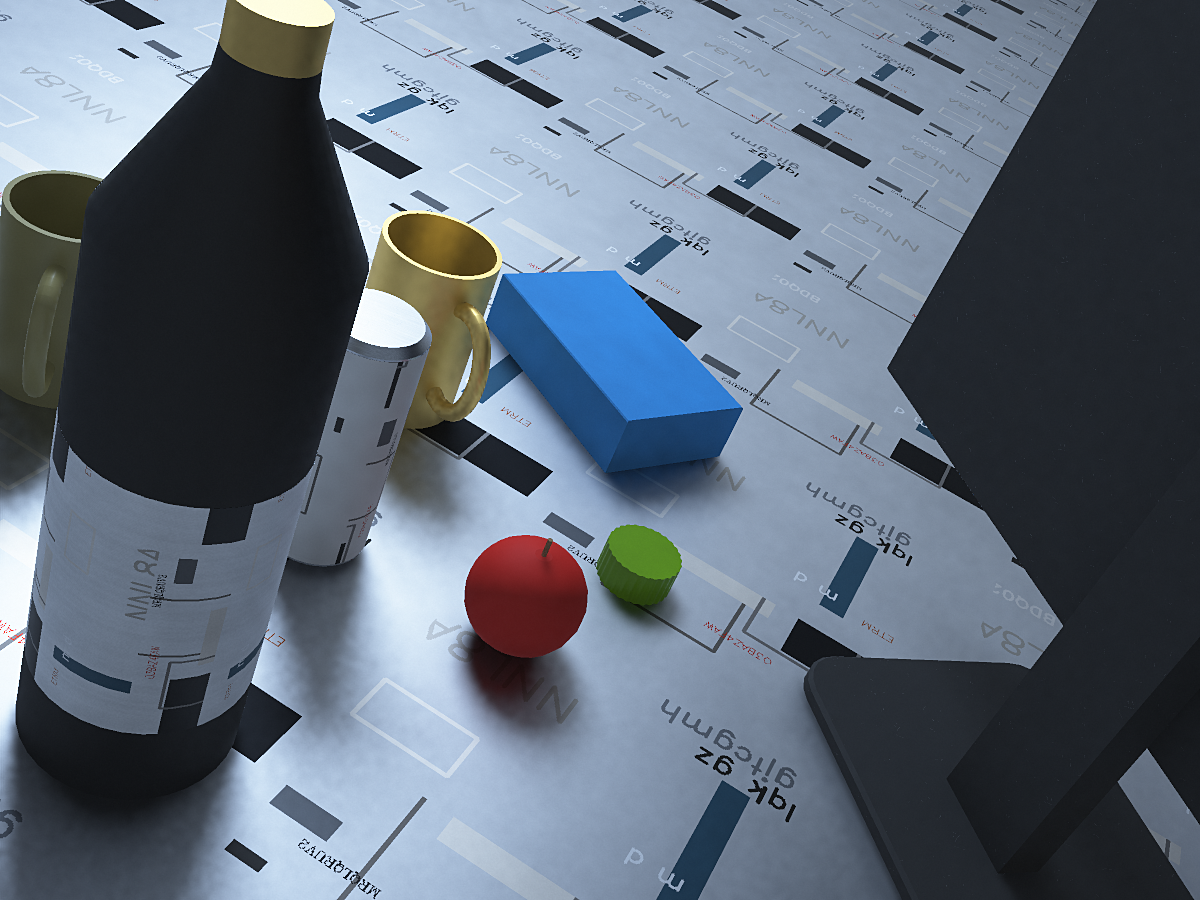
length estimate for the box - 165 millimeters.
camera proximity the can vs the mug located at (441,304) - The can.
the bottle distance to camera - 417 millimeters.
